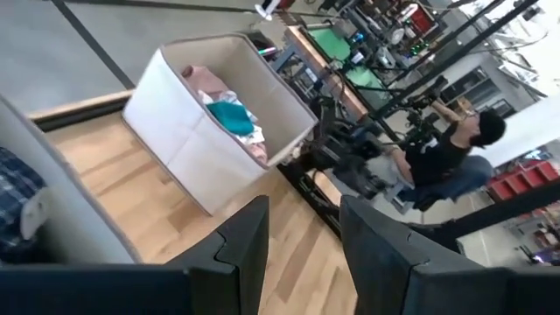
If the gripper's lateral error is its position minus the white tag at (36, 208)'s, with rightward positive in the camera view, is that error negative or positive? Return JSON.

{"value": "positive"}

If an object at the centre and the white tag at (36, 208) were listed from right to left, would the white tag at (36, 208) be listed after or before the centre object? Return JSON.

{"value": "after"}

